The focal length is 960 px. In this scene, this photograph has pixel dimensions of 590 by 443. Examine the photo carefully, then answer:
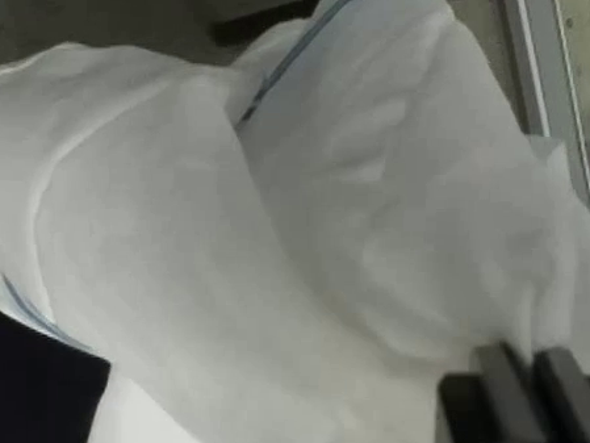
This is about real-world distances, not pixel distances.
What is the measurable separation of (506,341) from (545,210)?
0.080ft

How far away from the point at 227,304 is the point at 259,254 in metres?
0.011

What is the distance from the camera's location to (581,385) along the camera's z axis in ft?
0.491

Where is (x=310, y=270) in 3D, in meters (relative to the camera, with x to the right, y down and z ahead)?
(0.003, 0.009, 0.175)

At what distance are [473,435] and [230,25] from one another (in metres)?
1.235

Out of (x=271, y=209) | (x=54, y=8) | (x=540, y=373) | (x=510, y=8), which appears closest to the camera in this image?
(x=540, y=373)

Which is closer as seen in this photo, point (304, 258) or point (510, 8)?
point (304, 258)

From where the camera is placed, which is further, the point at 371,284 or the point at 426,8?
the point at 426,8

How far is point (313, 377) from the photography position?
168mm

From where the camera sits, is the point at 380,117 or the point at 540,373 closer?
the point at 540,373

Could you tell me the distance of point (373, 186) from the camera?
0.580ft

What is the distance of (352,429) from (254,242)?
0.127ft

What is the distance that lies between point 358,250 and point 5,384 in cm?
47.3

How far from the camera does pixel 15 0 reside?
1301 millimetres

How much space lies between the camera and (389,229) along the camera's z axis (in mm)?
172

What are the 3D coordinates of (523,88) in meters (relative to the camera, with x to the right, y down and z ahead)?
(0.372, -0.214, 1.573)

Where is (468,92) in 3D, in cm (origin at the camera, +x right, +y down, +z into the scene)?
(3.3, -2.4, 18.4)

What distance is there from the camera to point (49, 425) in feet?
1.995

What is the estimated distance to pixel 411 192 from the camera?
17.4 centimetres

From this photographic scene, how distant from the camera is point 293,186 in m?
0.183

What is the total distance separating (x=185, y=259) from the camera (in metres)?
0.183

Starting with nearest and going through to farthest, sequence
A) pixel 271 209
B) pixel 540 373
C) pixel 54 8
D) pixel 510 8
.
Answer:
pixel 540 373
pixel 271 209
pixel 54 8
pixel 510 8
